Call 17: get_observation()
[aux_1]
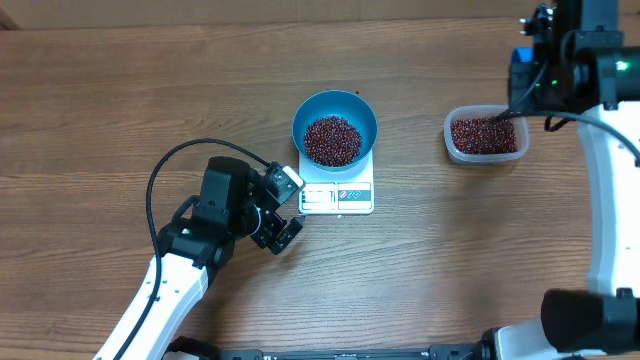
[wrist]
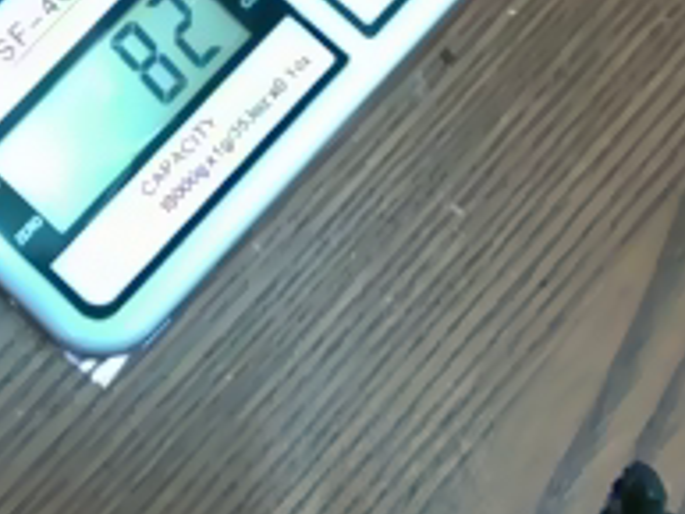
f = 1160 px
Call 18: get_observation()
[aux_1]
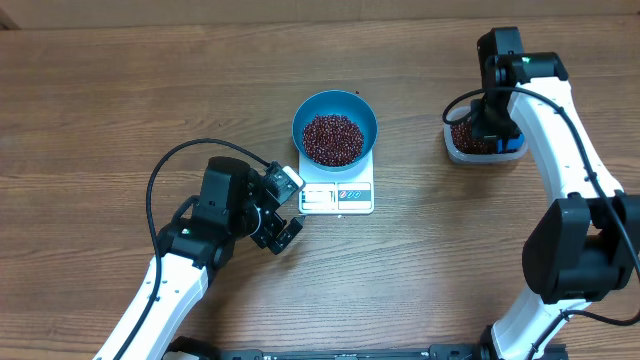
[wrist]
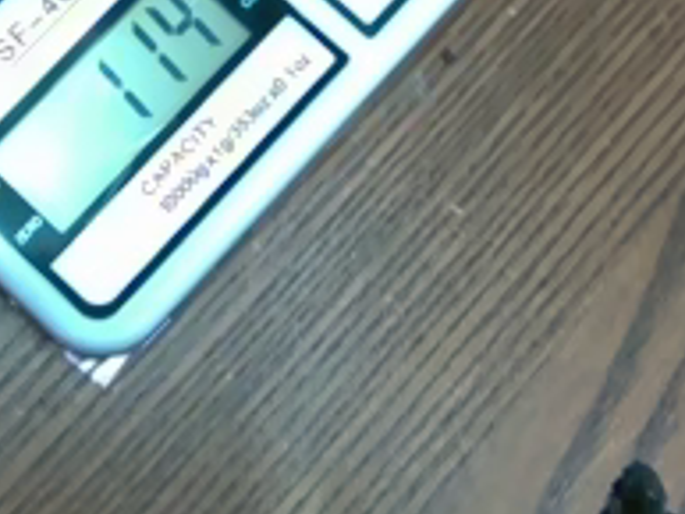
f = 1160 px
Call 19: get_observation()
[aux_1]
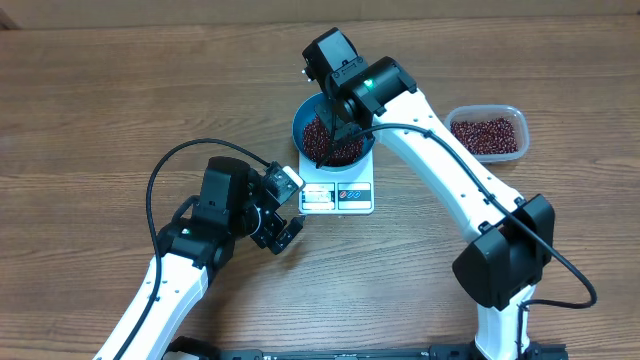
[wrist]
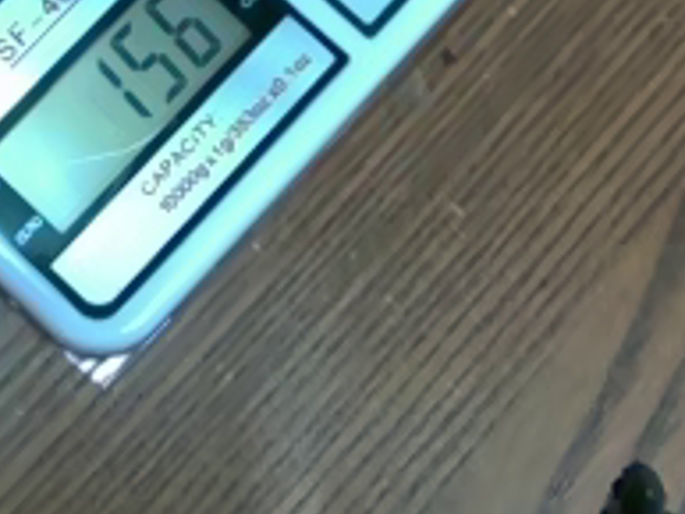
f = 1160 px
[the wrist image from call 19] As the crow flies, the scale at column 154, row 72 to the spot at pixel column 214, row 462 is 72 millimetres.
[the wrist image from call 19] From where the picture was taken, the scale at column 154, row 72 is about 208 millimetres away.
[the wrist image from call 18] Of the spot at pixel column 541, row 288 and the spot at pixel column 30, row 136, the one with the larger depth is the spot at pixel column 541, row 288.
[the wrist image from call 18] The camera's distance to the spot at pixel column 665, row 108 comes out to 245 millimetres.
